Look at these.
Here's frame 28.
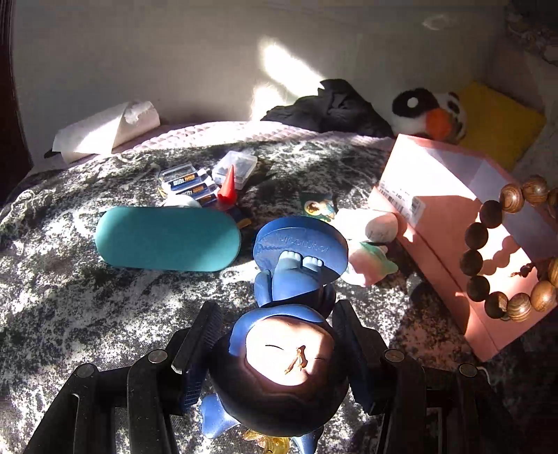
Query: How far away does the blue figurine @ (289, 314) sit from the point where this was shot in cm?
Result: 9.1
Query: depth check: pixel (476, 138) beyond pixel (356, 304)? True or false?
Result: True
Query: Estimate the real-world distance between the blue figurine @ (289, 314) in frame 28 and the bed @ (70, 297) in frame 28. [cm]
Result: 24.9
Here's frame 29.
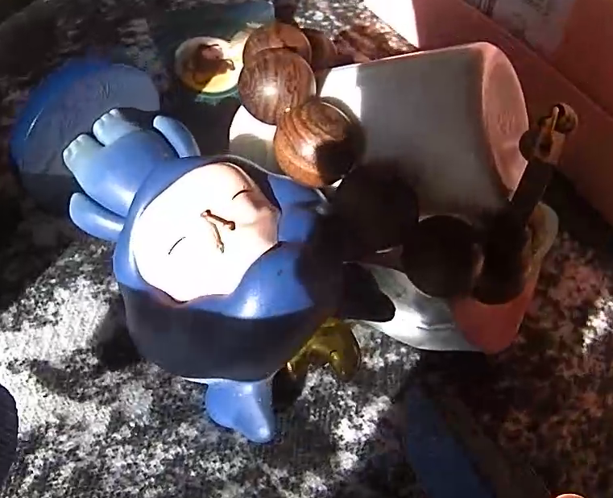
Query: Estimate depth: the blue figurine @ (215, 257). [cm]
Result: 11.5
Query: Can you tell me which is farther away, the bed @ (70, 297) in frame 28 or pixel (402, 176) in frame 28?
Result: pixel (402, 176) in frame 28
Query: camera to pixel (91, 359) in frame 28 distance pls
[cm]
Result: 15.9
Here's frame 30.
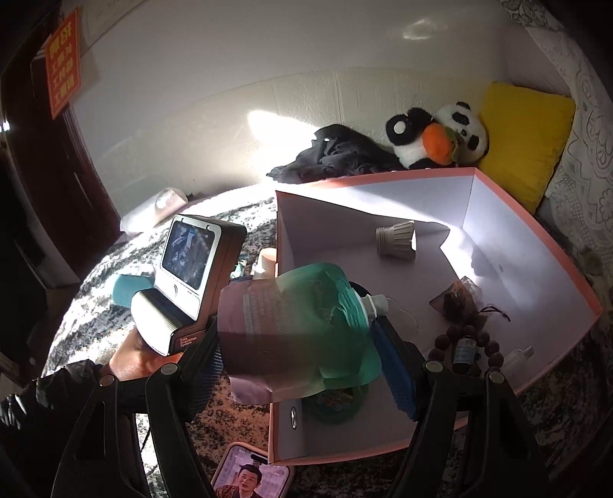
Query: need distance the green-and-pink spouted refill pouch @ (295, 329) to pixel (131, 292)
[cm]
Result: 39.3
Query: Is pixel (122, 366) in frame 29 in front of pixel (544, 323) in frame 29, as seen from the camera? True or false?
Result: True
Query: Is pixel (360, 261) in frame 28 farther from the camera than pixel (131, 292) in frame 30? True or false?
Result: False
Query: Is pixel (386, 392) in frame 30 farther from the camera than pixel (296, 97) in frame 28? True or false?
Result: False
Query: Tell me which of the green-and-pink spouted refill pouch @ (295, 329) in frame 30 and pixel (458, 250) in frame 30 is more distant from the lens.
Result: pixel (458, 250) in frame 30
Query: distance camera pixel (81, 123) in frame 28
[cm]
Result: 35.9
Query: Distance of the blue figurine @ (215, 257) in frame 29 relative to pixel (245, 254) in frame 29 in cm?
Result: 0.6
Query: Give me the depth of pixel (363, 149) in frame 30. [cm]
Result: 57.0
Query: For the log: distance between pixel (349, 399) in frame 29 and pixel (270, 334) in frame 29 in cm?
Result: 4.1
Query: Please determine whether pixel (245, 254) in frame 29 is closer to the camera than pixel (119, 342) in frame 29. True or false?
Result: True
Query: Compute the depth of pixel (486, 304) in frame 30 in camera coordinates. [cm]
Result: 24.5
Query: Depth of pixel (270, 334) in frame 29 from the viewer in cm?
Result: 11.4
